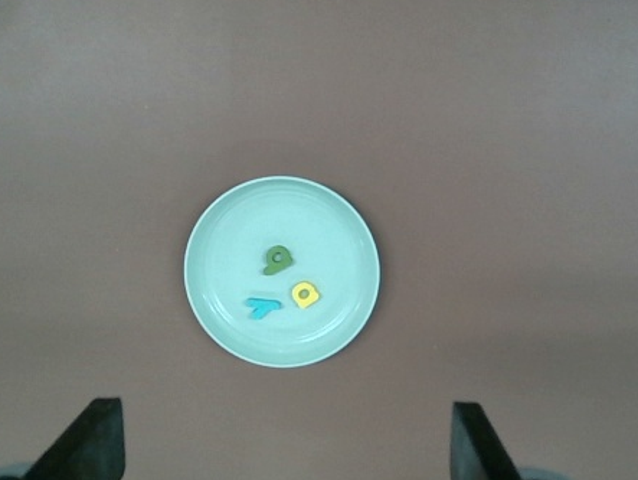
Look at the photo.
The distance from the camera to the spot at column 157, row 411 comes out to 62.9 cm.
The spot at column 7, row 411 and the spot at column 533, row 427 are 58.4 cm apart.
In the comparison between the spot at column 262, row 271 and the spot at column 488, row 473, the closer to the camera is the spot at column 488, row 473.
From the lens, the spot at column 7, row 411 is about 63.7 cm away.
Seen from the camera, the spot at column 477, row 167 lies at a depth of 56.6 cm.
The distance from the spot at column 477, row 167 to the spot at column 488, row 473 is 48.3 cm.
